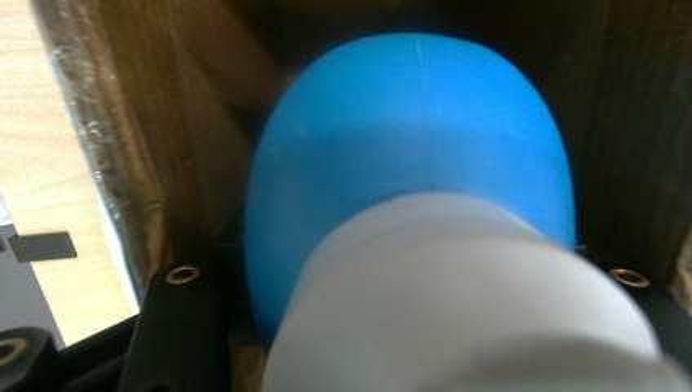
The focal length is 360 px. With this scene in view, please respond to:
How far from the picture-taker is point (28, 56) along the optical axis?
214 millimetres

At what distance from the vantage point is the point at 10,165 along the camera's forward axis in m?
0.243

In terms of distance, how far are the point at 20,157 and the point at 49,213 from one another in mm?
42

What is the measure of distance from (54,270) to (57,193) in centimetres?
6.7

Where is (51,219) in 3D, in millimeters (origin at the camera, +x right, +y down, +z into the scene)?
(-216, 17, 257)

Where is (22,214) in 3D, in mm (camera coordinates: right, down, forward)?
(-236, 13, 256)

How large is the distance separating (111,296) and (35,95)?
154 millimetres

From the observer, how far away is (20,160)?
24.1 cm

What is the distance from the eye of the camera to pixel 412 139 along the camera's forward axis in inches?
2.80

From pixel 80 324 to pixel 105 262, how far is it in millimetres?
68

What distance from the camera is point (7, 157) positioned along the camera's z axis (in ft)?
0.789

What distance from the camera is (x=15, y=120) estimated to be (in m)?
0.230

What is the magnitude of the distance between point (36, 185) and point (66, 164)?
3.1 centimetres

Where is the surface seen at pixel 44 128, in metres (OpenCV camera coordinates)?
(-0.198, -0.045, 0.231)

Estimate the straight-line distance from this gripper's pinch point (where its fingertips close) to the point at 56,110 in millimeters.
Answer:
235

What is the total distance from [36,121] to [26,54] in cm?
4.1

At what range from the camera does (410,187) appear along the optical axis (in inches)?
2.80

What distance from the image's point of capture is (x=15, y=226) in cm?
26.0

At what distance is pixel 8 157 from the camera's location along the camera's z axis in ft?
0.789
